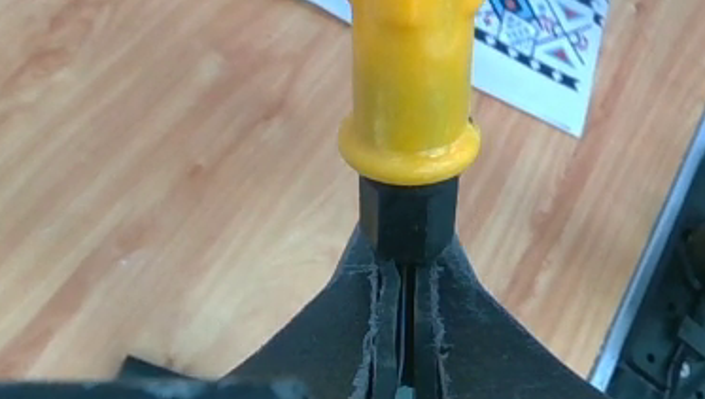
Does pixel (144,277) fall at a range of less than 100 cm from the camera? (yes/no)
Yes

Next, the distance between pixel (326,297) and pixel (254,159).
It comes to 375 mm.

